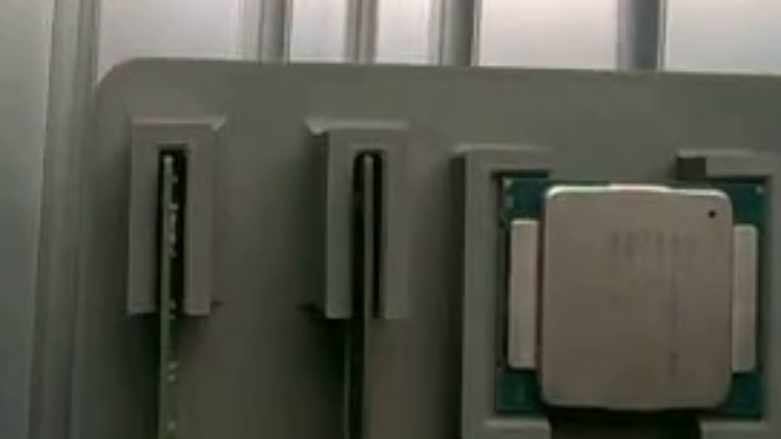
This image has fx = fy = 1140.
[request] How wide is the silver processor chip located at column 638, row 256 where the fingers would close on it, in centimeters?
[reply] 3.7 centimeters
